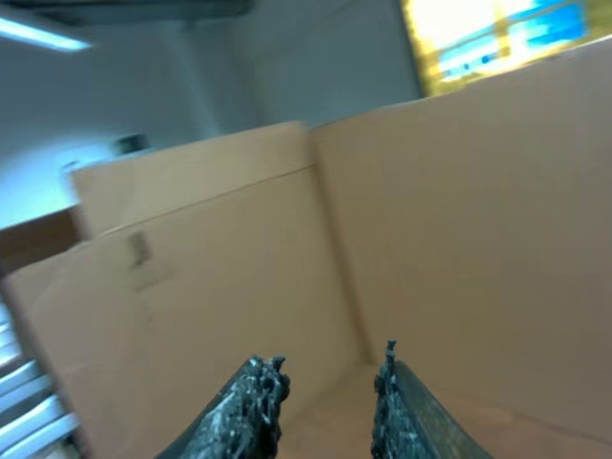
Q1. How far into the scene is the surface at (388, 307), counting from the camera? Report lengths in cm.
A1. 115.1cm

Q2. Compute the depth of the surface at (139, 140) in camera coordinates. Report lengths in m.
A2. 4.262m

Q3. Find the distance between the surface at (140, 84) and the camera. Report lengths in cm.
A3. 425.3cm

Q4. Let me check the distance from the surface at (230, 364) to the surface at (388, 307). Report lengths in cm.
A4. 45.0cm

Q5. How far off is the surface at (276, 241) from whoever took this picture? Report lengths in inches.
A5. 46.0in

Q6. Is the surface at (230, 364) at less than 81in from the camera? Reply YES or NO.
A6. YES

